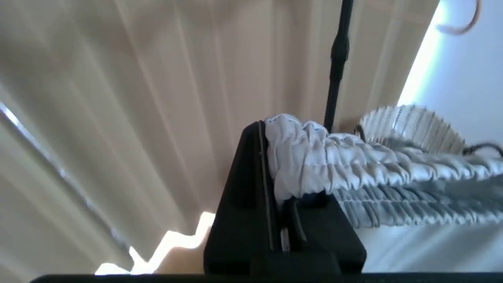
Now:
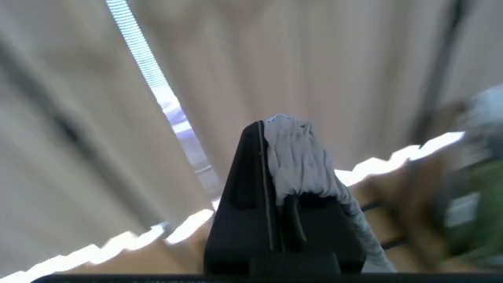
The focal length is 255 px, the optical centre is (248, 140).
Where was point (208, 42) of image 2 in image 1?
[93, 68]
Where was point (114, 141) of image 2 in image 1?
out of view
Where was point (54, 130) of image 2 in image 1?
out of view
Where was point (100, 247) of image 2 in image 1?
out of view
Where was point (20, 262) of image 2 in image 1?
out of view
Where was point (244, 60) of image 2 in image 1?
[144, 88]
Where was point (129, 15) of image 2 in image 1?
out of view
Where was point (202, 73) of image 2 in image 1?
[90, 104]
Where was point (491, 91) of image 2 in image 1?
[377, 113]
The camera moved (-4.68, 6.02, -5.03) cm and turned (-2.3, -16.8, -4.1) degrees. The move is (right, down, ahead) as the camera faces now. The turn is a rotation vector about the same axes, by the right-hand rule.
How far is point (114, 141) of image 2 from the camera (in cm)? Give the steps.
In image 1: out of view, so can't triangulate
Estimated depth: about 77.7 cm
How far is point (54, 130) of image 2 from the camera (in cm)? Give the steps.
In image 1: out of view, so can't triangulate
Estimated depth: about 73.5 cm
